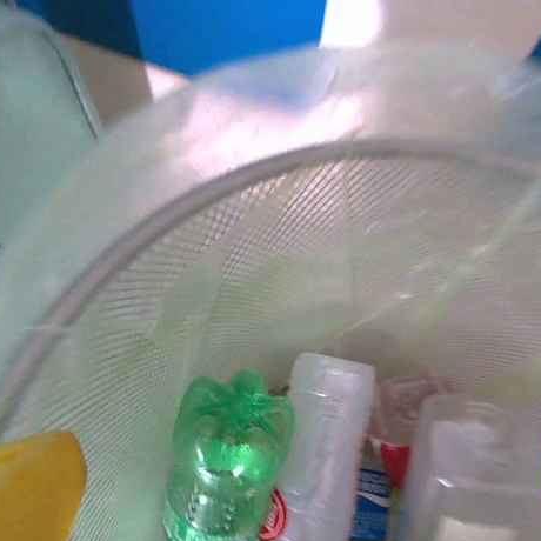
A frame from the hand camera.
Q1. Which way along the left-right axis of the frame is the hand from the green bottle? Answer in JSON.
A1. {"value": "right"}

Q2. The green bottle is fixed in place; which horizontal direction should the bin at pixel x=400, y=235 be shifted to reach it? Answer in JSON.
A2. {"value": "left"}

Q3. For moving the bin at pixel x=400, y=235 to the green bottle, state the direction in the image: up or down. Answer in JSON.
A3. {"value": "down"}

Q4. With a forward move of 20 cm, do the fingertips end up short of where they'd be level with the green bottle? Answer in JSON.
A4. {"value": false}

